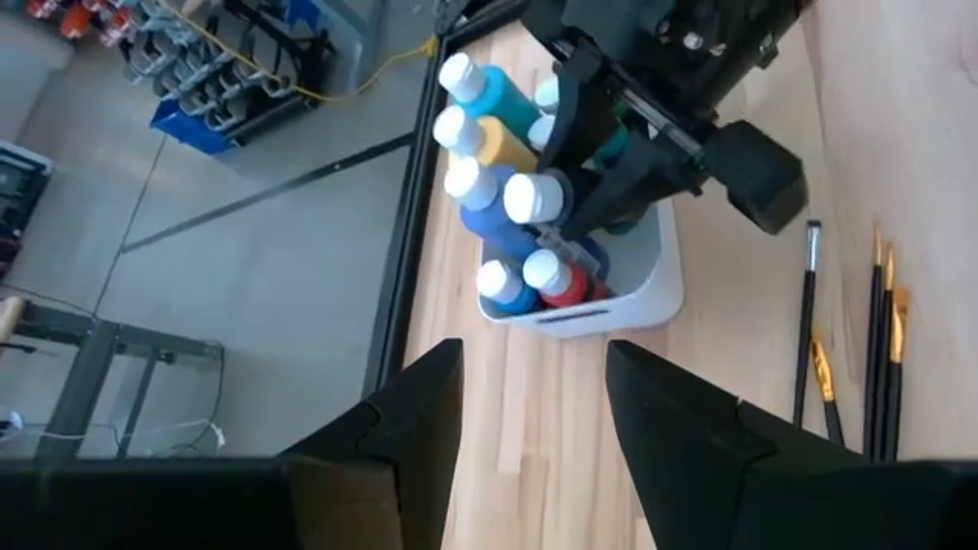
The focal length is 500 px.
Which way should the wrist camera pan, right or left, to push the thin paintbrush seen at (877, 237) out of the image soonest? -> left
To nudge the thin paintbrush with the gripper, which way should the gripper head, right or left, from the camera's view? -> right
